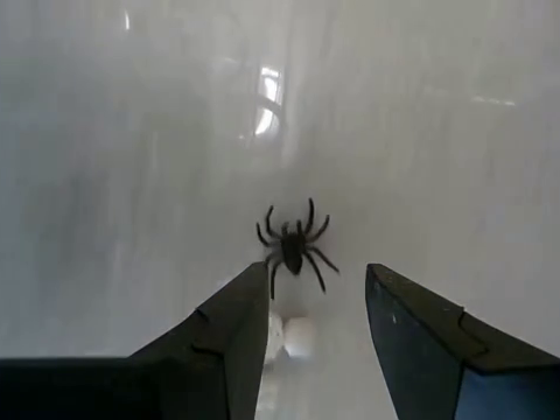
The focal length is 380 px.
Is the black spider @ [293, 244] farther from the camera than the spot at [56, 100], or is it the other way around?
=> Probably the black spider @ [293, 244].
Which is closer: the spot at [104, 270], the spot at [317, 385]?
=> The spot at [104, 270] sits closer.
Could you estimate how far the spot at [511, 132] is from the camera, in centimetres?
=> Its depth is about 14.6 centimeters.
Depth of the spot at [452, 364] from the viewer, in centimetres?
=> I'd estimate 6.1 centimeters.
